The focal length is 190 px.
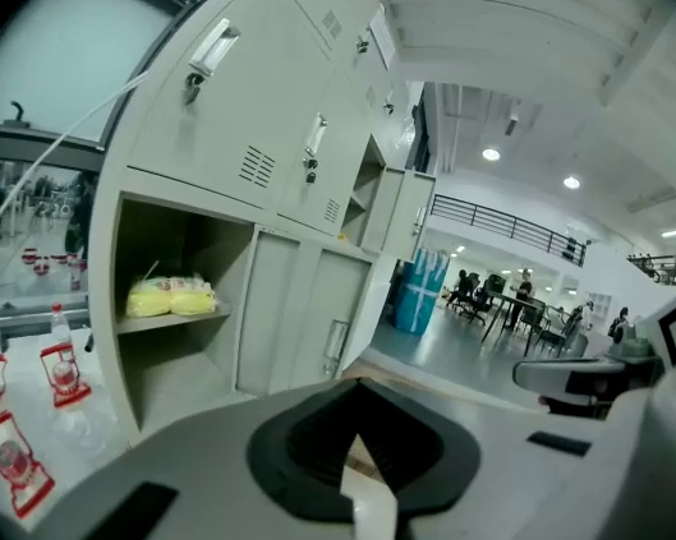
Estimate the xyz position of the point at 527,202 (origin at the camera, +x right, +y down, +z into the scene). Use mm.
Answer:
(5913, -2315, 4358)

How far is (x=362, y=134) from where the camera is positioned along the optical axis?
0.591 meters

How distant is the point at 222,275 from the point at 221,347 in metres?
0.197

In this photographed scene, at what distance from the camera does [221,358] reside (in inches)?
18.09

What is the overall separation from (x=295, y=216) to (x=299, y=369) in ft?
1.204

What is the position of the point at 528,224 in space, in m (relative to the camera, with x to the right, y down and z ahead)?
(5.919, -1.598, 4.385)

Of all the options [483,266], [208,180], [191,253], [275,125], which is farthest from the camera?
[483,266]

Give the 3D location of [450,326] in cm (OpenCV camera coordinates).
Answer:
(172.5, 85.3, 258.6)

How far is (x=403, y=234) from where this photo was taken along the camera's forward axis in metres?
0.836

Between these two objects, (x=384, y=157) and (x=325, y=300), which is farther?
(x=384, y=157)

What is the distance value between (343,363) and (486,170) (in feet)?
23.965

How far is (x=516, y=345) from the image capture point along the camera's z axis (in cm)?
240.4

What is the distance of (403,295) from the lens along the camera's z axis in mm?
1946

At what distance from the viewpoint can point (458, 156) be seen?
513.8 cm

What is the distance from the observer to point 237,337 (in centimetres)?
39.9

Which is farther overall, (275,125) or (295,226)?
(295,226)

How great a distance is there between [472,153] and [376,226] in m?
6.370

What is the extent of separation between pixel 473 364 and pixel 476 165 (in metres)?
6.423

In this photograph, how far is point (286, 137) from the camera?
1.189ft

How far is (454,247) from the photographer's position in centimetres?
542.6

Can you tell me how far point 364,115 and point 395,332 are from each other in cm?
177.2

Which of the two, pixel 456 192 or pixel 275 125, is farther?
pixel 456 192

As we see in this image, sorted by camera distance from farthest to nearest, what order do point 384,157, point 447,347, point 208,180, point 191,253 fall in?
point 447,347
point 384,157
point 191,253
point 208,180
